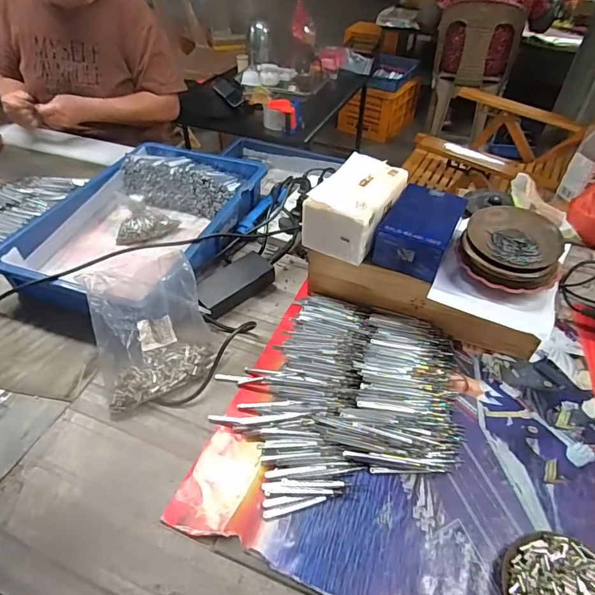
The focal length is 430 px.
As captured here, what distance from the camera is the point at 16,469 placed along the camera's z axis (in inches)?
18.69

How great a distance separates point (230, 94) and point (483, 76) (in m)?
1.228

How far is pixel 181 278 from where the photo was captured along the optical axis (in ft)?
1.829

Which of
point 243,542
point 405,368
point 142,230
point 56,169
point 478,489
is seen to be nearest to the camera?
point 243,542

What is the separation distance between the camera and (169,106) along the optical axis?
110.0 cm

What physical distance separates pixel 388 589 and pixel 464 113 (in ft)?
7.196

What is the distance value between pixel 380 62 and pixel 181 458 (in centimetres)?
245.8

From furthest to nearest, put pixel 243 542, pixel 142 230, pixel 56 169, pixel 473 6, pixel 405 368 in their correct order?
pixel 473 6
pixel 56 169
pixel 142 230
pixel 405 368
pixel 243 542

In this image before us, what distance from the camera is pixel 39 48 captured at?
3.226ft

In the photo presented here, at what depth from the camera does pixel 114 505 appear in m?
0.454

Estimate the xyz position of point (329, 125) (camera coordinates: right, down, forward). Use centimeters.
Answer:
(17.7, -96.4, 239.9)

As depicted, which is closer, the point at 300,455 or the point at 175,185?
the point at 300,455

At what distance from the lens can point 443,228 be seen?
0.560 m

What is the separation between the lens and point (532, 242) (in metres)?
0.559

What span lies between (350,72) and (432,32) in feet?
2.237

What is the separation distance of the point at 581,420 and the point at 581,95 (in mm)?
1427

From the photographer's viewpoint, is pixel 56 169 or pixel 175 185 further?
pixel 56 169

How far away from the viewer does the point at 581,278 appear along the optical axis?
71.1cm

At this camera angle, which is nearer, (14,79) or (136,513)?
(136,513)

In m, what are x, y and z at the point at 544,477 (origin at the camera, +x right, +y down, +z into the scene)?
(0.281, 0.205, 0.485)

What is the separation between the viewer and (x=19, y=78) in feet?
3.495

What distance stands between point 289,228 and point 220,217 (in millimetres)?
118

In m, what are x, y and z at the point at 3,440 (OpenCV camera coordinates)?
(-0.343, 0.167, 0.498)
